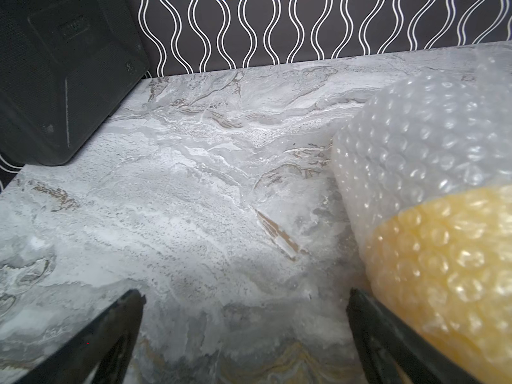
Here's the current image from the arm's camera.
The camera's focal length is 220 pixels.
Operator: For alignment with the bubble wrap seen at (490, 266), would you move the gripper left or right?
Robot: right
